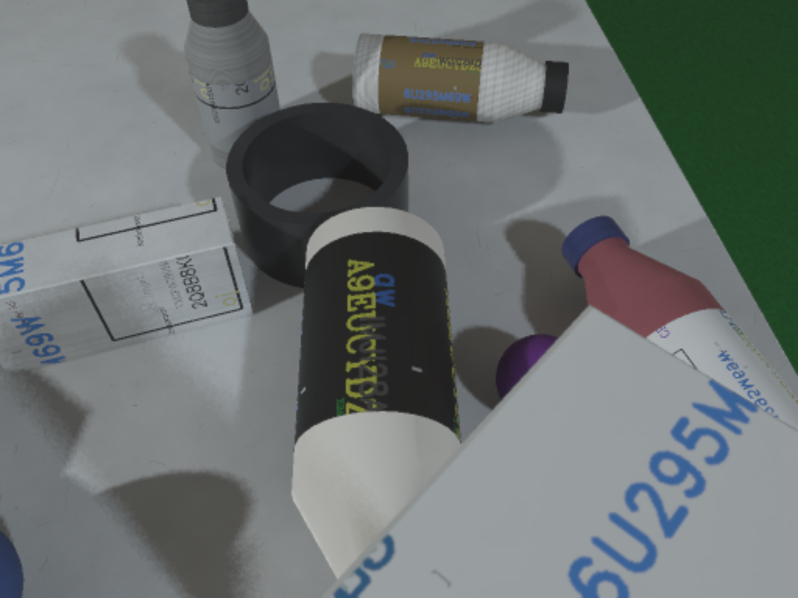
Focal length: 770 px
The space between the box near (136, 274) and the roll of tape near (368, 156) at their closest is 0.3 inches.
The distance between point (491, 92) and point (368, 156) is 3.3 inches.
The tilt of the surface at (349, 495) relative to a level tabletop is 36°.
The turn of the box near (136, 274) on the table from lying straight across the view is 18°.
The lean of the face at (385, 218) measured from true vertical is 80°.
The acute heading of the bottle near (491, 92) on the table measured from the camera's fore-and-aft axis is 81°.
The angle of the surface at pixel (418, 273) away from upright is 55°.
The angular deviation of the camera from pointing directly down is 38°.
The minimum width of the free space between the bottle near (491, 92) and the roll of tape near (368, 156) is 1.5 inches.
